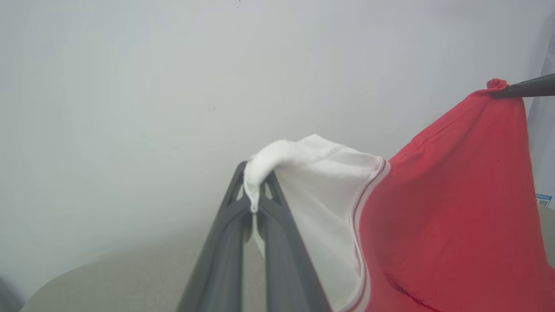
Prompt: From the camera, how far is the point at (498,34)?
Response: Close to 0.751 m.

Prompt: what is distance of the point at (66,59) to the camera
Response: Depth: 0.486 m.

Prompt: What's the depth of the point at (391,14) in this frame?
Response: Maybe 0.644 m.

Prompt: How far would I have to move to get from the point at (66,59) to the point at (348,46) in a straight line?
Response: I get 0.676 m.

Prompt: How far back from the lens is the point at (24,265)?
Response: It's roughly 0.626 m from the lens.

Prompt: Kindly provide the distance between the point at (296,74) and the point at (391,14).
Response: ~0.307 m

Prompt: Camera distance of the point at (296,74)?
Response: About 0.631 m from the camera.

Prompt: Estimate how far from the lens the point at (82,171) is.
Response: Approximately 0.577 m.

